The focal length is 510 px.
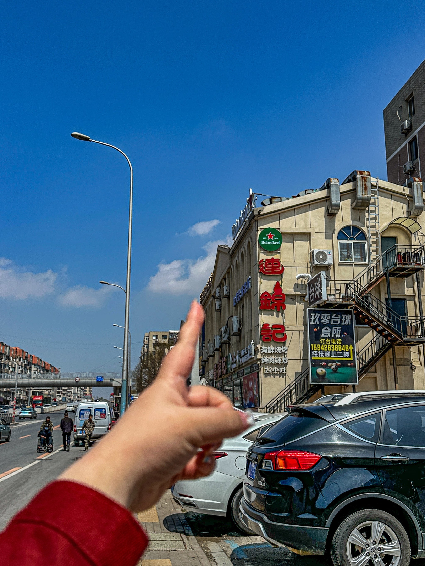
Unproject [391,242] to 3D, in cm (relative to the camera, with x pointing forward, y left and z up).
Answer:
(2848, -995, 224)

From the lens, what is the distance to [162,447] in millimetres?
1025

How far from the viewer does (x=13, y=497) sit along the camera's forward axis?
11.0 m

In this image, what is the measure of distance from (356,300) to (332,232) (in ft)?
15.8

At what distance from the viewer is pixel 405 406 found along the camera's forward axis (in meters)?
6.20

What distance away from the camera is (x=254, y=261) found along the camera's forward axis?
28.1 m

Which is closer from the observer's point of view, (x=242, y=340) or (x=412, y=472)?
(x=412, y=472)

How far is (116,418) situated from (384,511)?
39.8 m

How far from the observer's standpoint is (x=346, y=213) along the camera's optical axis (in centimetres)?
2834

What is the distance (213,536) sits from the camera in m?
8.02

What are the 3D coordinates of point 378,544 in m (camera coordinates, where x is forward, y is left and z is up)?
(5.51, -1.79, -2.82)

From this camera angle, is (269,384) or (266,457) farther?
(269,384)

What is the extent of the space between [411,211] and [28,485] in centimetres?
2426

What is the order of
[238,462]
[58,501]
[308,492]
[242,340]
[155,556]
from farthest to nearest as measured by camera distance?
[242,340]
[238,462]
[155,556]
[308,492]
[58,501]

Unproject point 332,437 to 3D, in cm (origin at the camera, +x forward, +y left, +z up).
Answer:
(592, -140, -180)

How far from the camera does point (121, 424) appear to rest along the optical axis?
1.06m

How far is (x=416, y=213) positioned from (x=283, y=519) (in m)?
26.1

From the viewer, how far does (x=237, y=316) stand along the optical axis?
32.4m

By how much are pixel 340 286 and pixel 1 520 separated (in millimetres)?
21438

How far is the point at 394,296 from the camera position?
2727 centimetres

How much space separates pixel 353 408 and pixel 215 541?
10.8ft

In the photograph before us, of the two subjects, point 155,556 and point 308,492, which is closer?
point 308,492

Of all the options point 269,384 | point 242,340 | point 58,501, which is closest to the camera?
point 58,501
